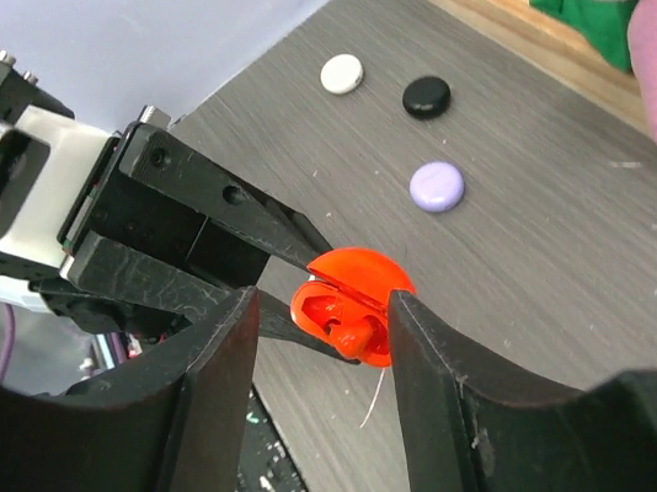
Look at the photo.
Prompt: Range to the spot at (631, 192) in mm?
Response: 391 mm

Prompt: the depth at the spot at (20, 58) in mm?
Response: 552 mm

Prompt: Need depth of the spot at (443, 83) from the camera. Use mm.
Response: 484 mm

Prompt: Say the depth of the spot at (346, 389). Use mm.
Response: 408 mm

